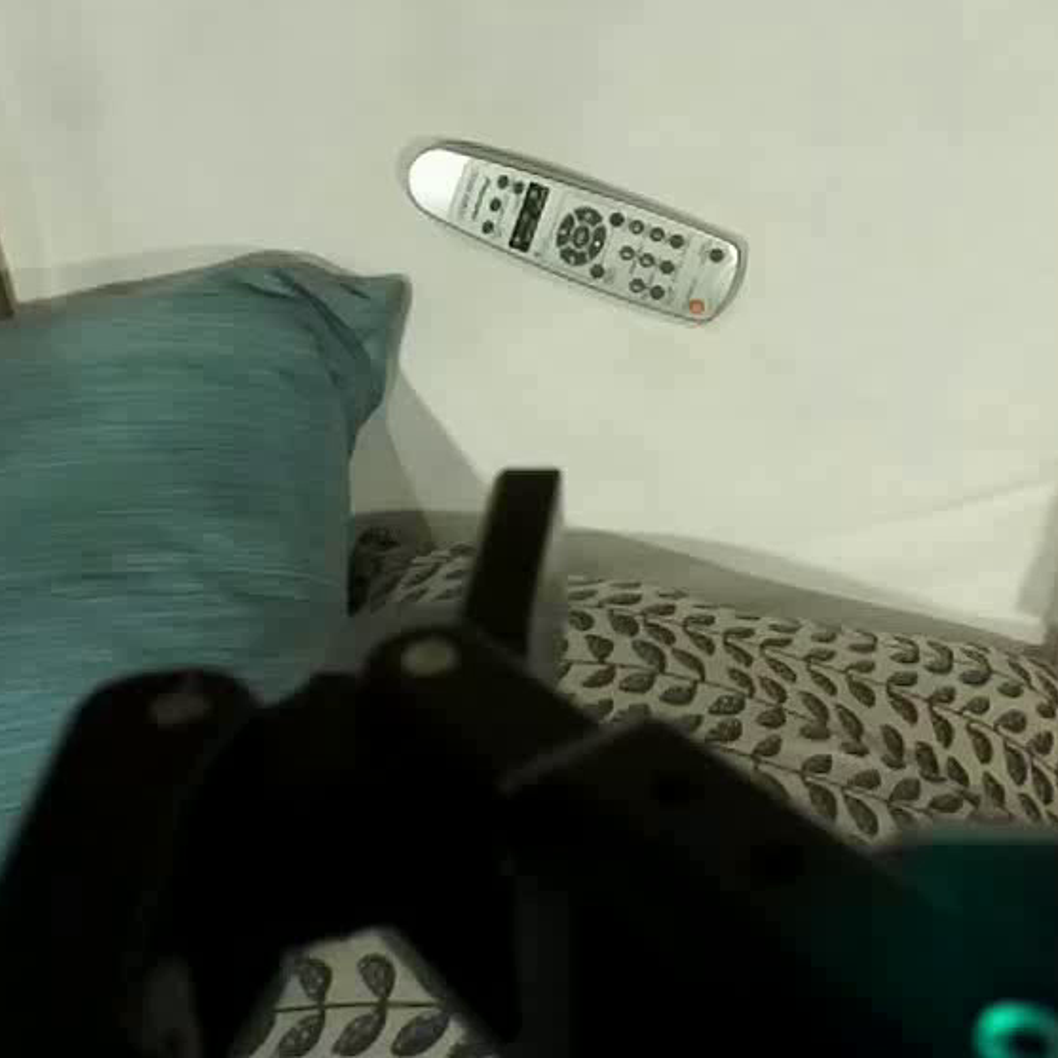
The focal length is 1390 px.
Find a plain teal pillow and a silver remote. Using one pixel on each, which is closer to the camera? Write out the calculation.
Plain teal pillow: pixel (29, 513), depth ≈ 59.5 cm
Silver remote: pixel (629, 247), depth ≈ 68.8 cm
Compare the depths: 59.5 < 68.8
Answer: plain teal pillow
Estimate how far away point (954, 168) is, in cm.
67.8
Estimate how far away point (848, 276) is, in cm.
69.8
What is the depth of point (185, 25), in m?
0.660
